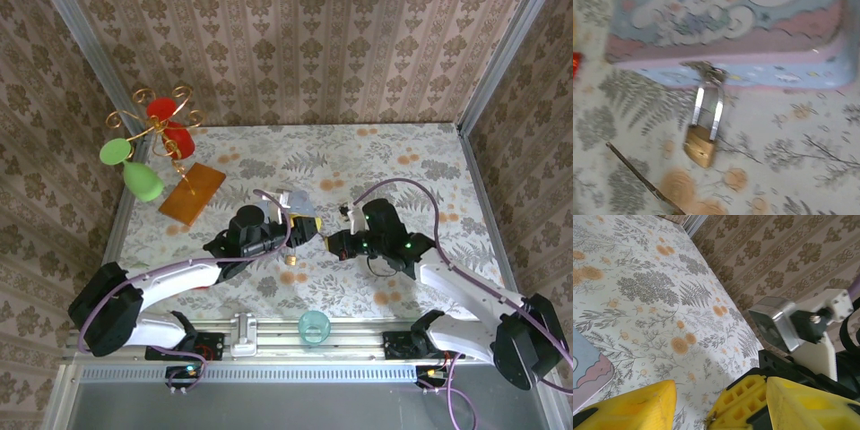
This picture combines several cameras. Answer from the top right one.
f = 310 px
Given 300mm, is the padlock at (701, 140) nearer the camera than that? Reply YES or NO.
Answer:
YES.
Given 100mm, is the surface at (804, 208) nearer the camera than that? Reply YES or NO.
Answer:
NO.
Given 100mm, is the surface at (740, 182) nearer the camera than that? Reply YES or NO.
Answer:
NO.
